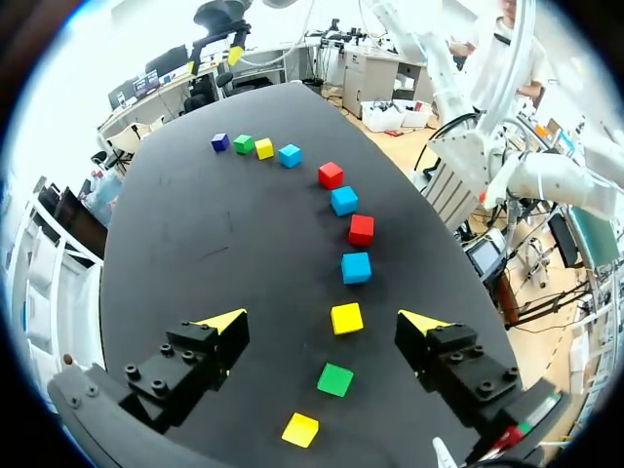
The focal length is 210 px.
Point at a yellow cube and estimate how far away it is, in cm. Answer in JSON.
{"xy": [345, 316], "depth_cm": 21.4}
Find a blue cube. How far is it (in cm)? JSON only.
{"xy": [356, 263], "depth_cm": 24.5}
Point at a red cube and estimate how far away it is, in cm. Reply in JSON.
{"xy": [330, 173], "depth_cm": 32.3}
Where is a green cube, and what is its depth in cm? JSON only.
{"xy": [334, 380], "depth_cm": 17.8}
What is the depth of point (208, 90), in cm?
159.6
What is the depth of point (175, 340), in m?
0.061
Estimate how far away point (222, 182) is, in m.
0.355
